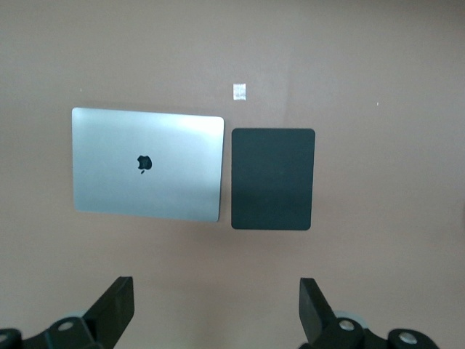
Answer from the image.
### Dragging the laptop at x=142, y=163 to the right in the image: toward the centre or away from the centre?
Toward the centre

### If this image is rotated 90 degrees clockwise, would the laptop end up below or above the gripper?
Above

